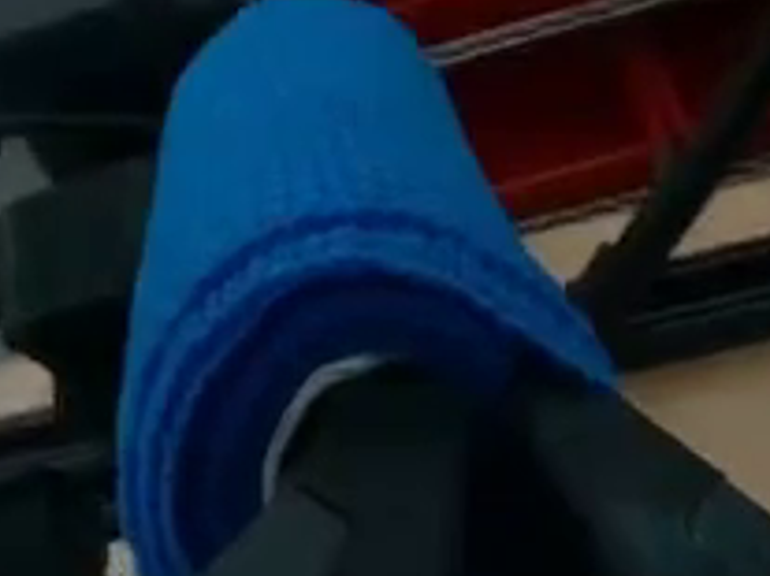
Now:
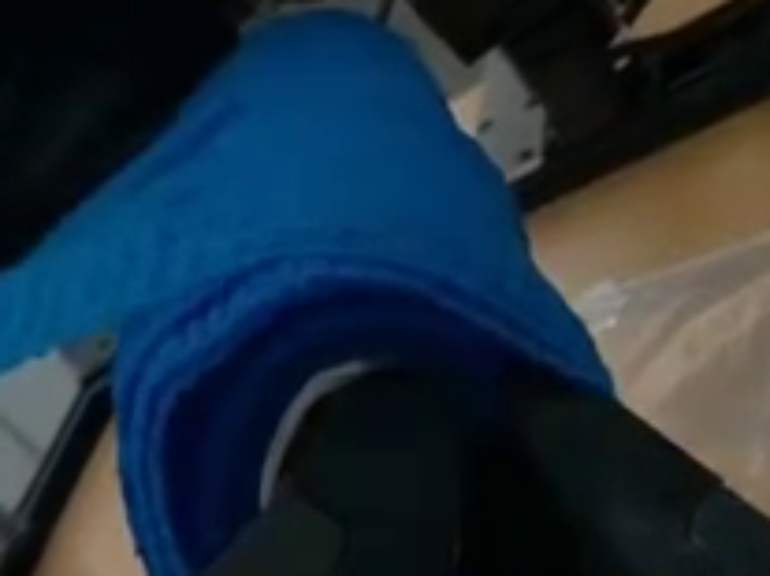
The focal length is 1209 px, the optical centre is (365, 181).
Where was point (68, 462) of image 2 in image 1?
out of view
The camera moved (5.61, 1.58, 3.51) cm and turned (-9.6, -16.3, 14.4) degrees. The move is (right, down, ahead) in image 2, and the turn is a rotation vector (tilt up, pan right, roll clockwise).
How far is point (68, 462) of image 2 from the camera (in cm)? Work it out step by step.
In image 1: out of view, so can't triangulate
Depth by eye: about 70.4 cm
